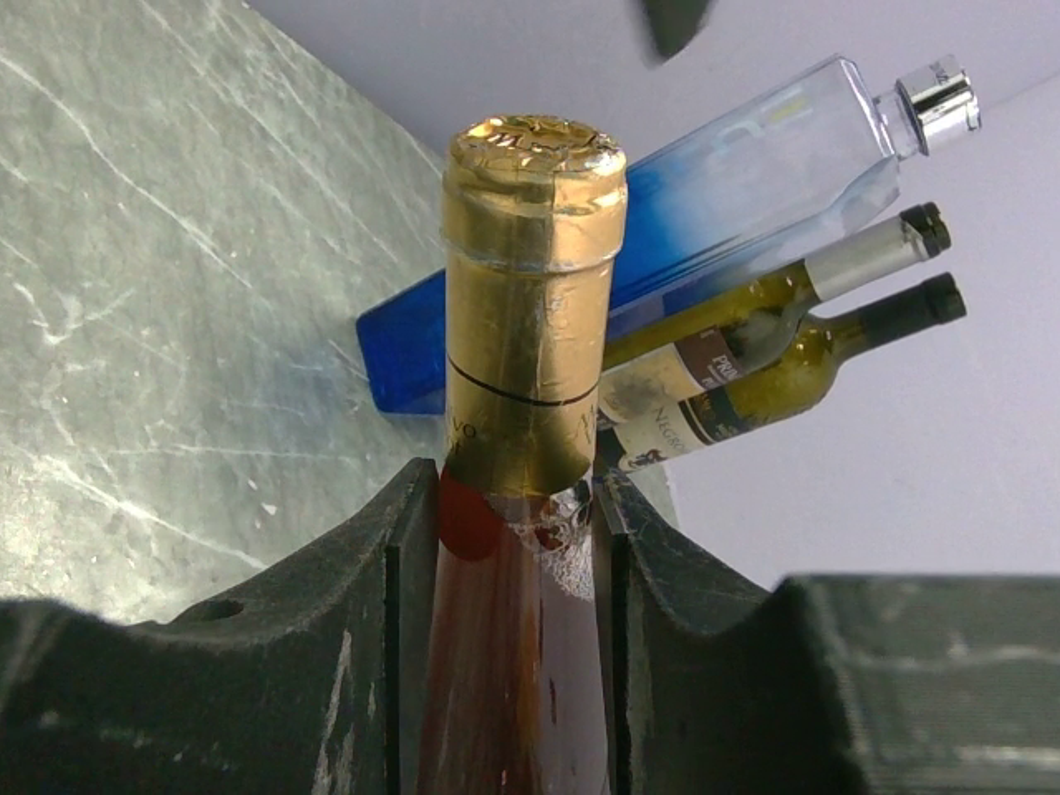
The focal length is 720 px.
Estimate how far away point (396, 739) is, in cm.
9.7
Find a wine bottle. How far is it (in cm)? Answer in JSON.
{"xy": [724, 338], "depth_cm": 39.6}
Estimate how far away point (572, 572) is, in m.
0.134
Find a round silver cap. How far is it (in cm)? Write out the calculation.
Pixel: (938, 95)
Edge pixels: (925, 66), (955, 138)
Size in the image = sqrt((955 - 925)**2 + (138 - 66)**2) = 78 px
True size ~ 3.1 cm
Depth = focal length * true size / size in the image = 720 * 3.1 / 78 = 28.6 cm
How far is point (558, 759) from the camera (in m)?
0.130
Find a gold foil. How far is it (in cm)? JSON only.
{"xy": [534, 174], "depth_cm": 10.1}
